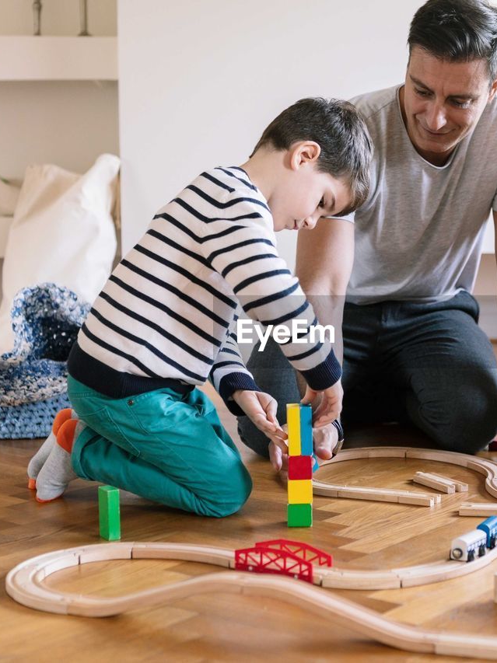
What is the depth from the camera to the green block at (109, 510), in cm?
135.6
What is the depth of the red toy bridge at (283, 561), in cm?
118.3
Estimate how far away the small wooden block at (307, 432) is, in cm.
140.4
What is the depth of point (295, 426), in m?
1.40
